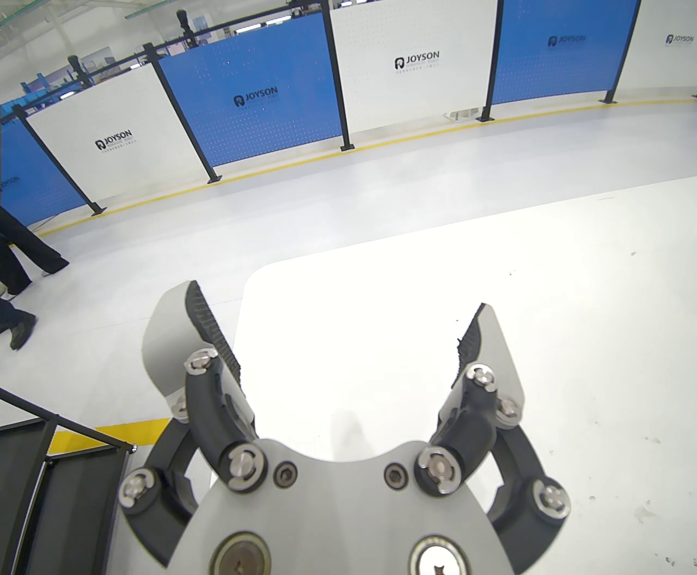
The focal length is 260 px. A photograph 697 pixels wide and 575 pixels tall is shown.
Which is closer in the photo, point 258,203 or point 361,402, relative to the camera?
point 361,402

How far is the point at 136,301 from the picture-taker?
156.4cm

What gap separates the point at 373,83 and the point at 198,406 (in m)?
2.761

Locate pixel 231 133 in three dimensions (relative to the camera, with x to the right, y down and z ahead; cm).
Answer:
(-100.9, -150.3, 236.6)

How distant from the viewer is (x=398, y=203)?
1.745 metres

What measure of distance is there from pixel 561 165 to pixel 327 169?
1.763 metres

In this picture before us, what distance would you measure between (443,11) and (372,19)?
54.9 cm

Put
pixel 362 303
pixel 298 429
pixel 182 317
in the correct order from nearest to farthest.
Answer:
pixel 182 317 → pixel 298 429 → pixel 362 303

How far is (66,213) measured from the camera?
2641 millimetres

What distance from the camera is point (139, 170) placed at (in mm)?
2468

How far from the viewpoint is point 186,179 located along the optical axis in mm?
2647

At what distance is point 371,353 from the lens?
0.307m

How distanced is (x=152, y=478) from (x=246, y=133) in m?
2.903

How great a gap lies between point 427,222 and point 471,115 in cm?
169.9

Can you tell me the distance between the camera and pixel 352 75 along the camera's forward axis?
2080 mm

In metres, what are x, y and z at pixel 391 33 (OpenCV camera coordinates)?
(0.404, -2.015, 1.890)

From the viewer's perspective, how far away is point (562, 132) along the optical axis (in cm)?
204.3

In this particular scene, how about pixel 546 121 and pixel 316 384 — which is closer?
pixel 316 384

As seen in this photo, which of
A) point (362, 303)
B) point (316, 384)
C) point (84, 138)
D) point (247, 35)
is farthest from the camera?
point (84, 138)

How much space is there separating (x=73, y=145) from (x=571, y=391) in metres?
3.624

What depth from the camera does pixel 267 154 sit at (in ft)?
8.317

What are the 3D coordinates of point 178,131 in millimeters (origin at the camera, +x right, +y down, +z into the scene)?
(-1480, -1502, 2308)
